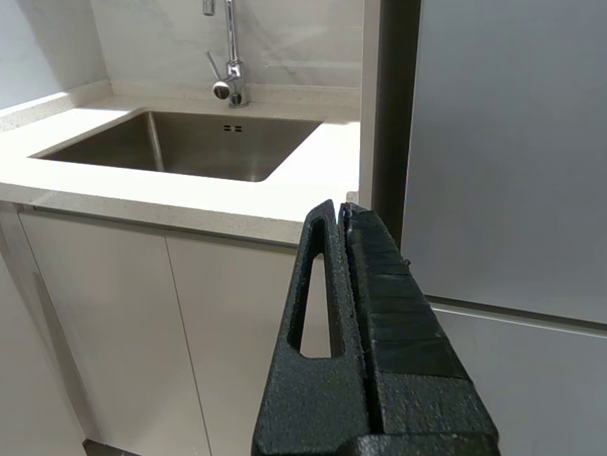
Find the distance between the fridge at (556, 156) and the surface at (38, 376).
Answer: Roughly 961 millimetres
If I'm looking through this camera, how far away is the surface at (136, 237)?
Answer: Roughly 752 millimetres
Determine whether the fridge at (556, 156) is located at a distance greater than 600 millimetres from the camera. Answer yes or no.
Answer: No
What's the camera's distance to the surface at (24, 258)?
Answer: Roughly 872 millimetres
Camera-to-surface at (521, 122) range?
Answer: Roughly 423 millimetres
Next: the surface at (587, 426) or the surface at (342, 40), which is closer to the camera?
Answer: The surface at (587, 426)
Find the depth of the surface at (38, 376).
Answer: Roughly 888 millimetres
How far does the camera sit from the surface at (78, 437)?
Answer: Roughly 1020 millimetres
